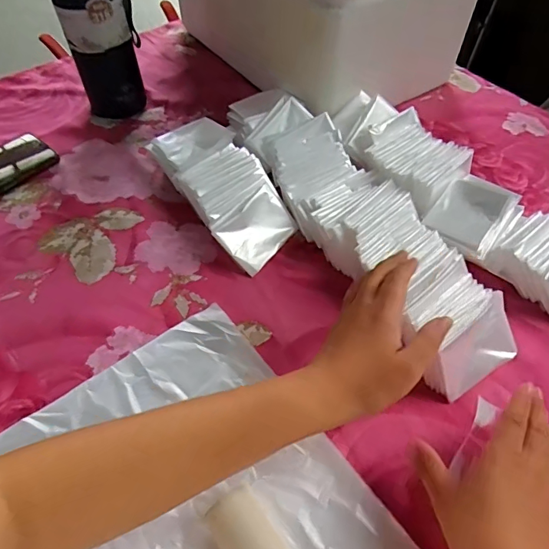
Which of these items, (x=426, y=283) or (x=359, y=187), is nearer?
(x=426, y=283)

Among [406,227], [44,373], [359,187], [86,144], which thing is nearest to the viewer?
[44,373]

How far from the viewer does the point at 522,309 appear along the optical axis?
0.448 metres

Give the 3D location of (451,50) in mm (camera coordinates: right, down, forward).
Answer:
(253, -319, 638)

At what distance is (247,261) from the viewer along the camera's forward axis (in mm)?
469

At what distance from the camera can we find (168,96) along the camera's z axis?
2.147 ft

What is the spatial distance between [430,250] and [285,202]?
167mm

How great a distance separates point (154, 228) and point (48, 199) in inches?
5.32

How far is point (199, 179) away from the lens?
1.638 ft

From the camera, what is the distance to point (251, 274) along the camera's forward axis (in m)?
0.473

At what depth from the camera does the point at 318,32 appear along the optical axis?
51.5cm

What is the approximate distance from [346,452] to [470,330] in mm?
150

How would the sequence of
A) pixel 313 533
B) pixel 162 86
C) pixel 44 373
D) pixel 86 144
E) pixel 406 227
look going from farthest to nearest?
pixel 162 86 → pixel 86 144 → pixel 406 227 → pixel 44 373 → pixel 313 533

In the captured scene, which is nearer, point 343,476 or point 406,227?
point 343,476

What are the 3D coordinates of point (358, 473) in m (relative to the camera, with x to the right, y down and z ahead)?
(0.067, 0.160, 0.359)

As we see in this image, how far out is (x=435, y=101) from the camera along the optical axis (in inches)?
25.69

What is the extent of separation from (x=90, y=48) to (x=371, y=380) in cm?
50.7

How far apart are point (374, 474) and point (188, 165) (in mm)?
372

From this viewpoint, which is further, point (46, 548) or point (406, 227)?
point (406, 227)

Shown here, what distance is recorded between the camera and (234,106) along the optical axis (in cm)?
58.5

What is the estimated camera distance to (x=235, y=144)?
1.763ft

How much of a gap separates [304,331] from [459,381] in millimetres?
147

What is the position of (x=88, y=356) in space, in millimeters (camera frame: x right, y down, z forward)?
(-174, 77, 419)
